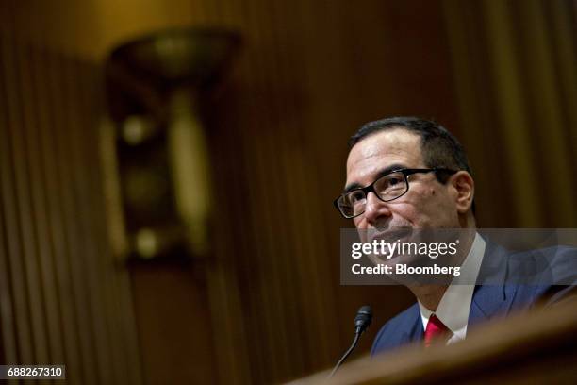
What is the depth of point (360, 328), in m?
4.132
